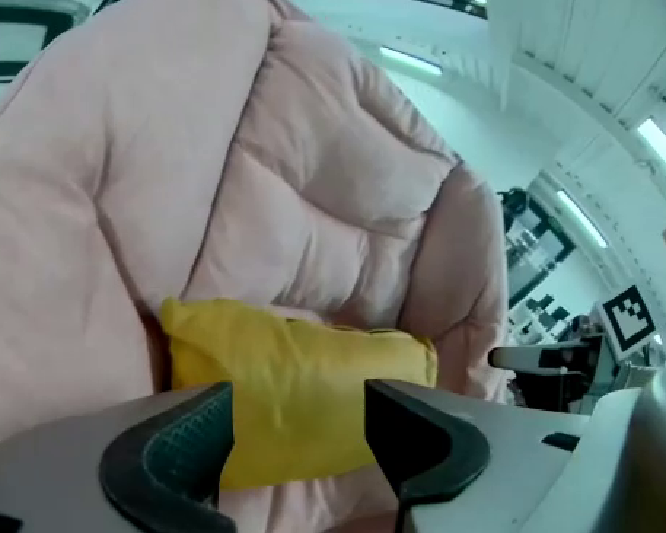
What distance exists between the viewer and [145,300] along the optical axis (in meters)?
0.138

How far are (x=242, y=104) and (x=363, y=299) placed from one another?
0.297 meters

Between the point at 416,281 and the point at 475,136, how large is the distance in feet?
11.955

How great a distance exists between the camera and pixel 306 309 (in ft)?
1.028

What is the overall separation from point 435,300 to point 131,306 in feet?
1.345

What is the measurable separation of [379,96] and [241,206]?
0.725ft

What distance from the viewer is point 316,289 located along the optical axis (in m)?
0.301

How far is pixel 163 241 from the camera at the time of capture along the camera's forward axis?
14.1 cm

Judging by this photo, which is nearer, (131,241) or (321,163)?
(131,241)

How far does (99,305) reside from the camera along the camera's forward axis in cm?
8.2

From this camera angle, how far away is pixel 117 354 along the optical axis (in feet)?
0.302

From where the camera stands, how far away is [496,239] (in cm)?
37.0

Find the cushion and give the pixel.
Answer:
(290, 386)

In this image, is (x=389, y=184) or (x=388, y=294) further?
(x=388, y=294)

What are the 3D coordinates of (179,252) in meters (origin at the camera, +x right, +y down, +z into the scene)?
(-0.132, -0.013, 0.163)

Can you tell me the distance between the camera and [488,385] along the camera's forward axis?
0.962 feet

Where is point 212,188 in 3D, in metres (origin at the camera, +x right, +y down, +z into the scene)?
(-0.112, -0.076, 0.184)

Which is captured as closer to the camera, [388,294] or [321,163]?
[321,163]
